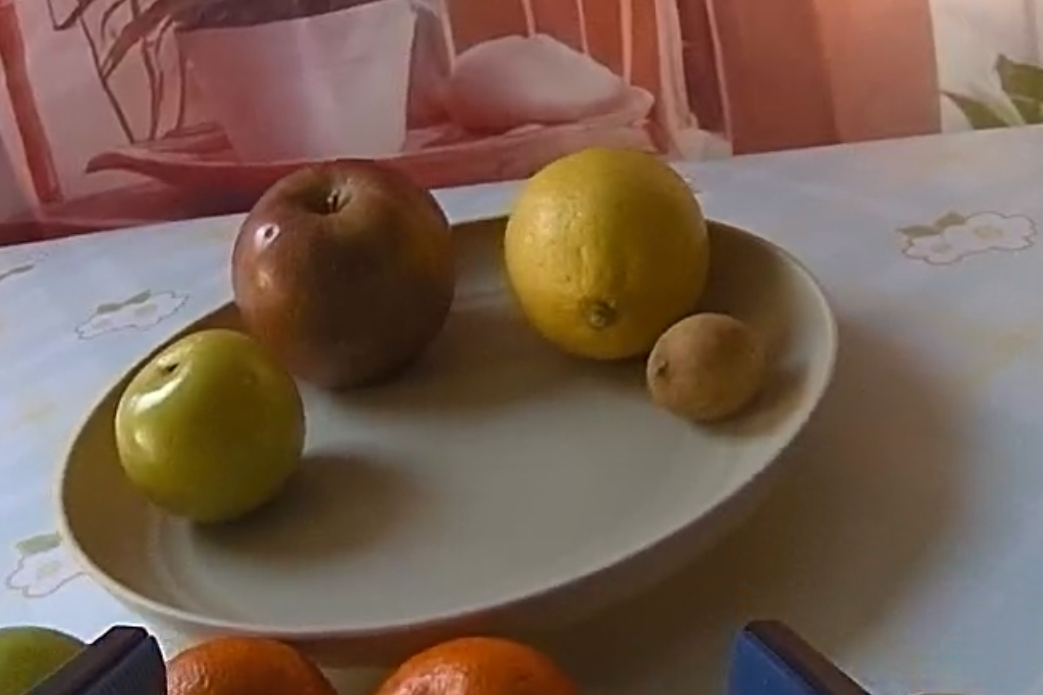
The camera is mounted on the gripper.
What does the small brown fruit measure across?
0.03 metres.
How far is the red apple near (345, 271) away from the lemon near (608, 251)?
A. 0.04 metres
B. 0.07 metres
C. 0.20 metres
D. 0.12 metres
B
Could you tell me whether the green apple near (209, 426) would fit into a gap 0.032 metres wide?
A. No
B. Yes
A
